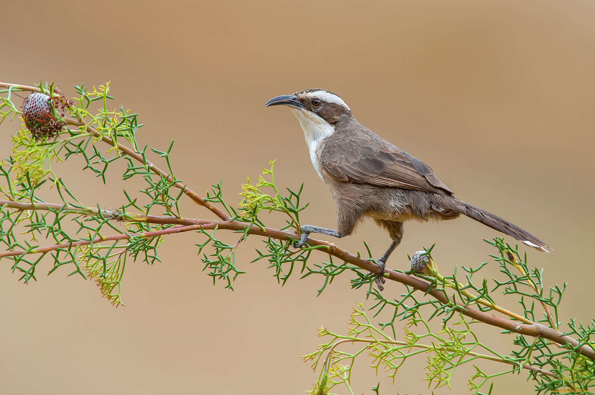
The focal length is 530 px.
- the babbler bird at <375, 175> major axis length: 0.190 meters
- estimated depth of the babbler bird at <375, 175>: 0.317 meters
